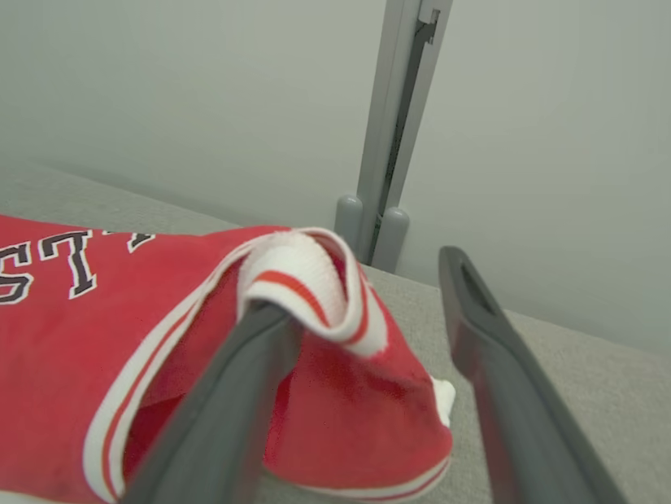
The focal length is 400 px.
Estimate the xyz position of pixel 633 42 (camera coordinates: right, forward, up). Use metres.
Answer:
(0.284, 0.337, 0.200)

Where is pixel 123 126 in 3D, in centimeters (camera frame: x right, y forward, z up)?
(-32.5, 63.9, 19.4)

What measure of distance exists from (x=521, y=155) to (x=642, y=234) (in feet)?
0.595

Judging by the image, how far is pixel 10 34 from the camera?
0.608m

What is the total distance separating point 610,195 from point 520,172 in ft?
0.354

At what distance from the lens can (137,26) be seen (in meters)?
0.523

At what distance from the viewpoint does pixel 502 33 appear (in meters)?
0.378

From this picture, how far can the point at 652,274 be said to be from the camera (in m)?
0.469

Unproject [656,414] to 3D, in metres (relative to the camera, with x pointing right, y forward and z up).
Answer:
(0.218, 0.248, -0.112)

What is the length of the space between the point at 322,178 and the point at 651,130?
0.400 m

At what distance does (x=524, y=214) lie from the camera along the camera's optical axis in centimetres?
48.8

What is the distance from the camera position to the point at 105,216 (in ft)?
1.137

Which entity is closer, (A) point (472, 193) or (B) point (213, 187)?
(A) point (472, 193)

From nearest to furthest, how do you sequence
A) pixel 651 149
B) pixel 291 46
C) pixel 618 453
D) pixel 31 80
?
pixel 618 453
pixel 651 149
pixel 291 46
pixel 31 80

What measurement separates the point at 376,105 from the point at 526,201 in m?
0.222

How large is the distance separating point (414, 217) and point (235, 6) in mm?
342

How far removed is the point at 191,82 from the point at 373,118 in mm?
254

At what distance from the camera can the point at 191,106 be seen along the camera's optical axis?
569 millimetres

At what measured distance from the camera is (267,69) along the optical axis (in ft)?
1.627

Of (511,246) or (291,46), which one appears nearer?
(291,46)

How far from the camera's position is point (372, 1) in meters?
0.407

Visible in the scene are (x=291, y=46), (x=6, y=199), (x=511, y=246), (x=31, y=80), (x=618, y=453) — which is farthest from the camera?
(x=31, y=80)

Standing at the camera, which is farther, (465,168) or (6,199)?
(465,168)
